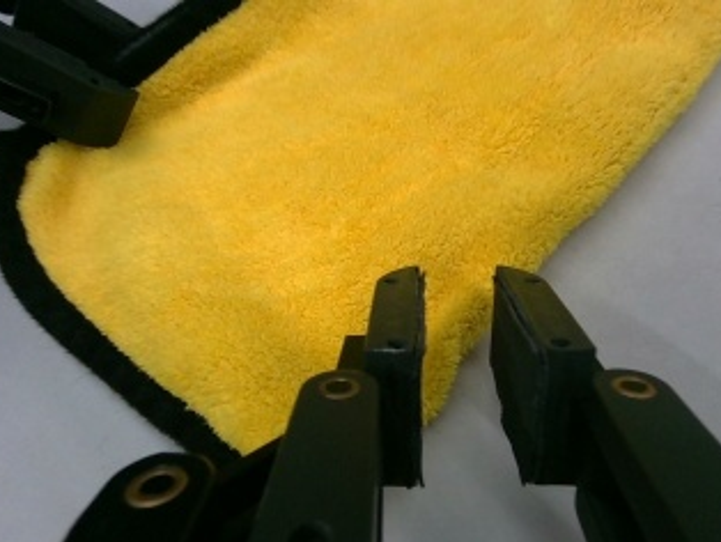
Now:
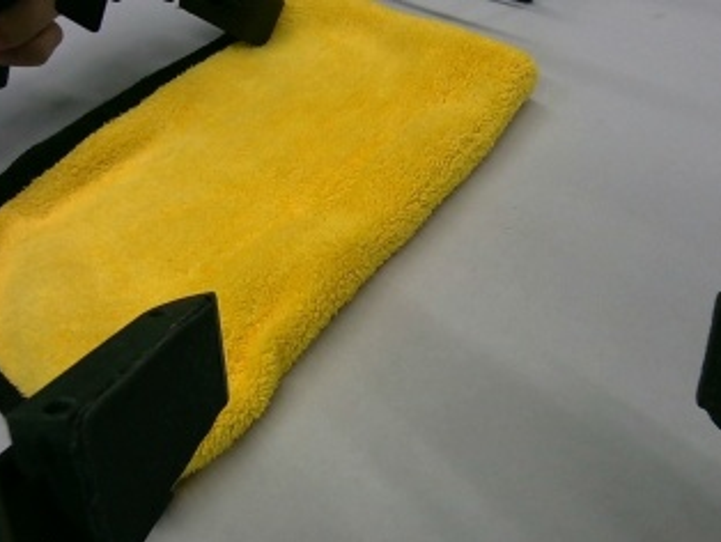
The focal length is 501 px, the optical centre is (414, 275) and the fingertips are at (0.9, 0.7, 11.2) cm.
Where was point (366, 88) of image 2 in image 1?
[530, 14]
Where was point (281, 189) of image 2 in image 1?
[435, 132]
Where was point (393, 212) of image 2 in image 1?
[592, 174]
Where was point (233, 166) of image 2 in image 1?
[368, 98]
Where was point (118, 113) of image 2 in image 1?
[216, 19]
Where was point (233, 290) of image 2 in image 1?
[399, 257]
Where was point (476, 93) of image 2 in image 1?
[678, 32]
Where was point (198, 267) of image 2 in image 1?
[343, 223]
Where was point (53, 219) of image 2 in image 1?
[142, 147]
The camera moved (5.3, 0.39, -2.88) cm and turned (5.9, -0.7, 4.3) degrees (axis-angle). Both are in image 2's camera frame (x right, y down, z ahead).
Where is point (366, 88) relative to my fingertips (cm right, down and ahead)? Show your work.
Same point in image 1: (530, 14)
Lens distortion: small
Corrected for the turn = (530, 14) rotated by (-5.9, 0.7, -4.3) degrees = (514, 68)
Parallax in x = 514 − 366 = 148 px
Pixels from centre = 514 − 414 = 100 px
Depth = (focal length × move right − pixels from centre × move ahead) / parallax = (501 × 5.3 − 100 × (-2.88)) / 148 = (2655.3 − (-288)) / 148 = 2943.3 / 148 = 19.9 cm
Right of the camera = (x − centre x) × depth / focal length = (366 − 414) × 19.9 / 501 = -1.9 cm
Down from the camera = (y − centre y) × depth / focal length = (88 − 275) × 19.9 / 501 = -7.4 cm
Offset = (right, down, depth) − fingertips = (-1.9, -7.4, 19.9) − (0.9, 0.7, 11.2) = (-2.8, -8.1, 8.7) cm
Between the fingers? no
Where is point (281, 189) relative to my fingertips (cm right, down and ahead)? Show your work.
Same point in image 1: (435, 132)
Lens distortion: small
Corrected for the turn = (435, 132) rotated by (-5.9, 0.7, -4.3) degrees = (432, 185)
Parallax in x = 432 − 281 = 151 px
Pixels from centre = 432 − 414 = 18 px
Depth = (focal length × move right − pixels from centre × move ahead) / parallax = (501 × 5.3 − 18 × (-2.88)) / 151 = (2655.3 − (-51.84)) / 151 = 2707.14 / 151 = 17.9 cm
Right of the camera = (x − centre x) × depth / focal length = (281 − 414) × 17.9 / 501 = -4.8 cm
Down from the camera = (y − centre y) × depth / focal length = (189 − 275) × 17.9 / 501 = -3.1 cm
Offset = (right, down, depth) − fingertips = (-4.8, -3.1, 17.9) − (0.9, 0.7, 11.2) = (-5.7, -3.8, 6.7) cm
Between the fingers? no
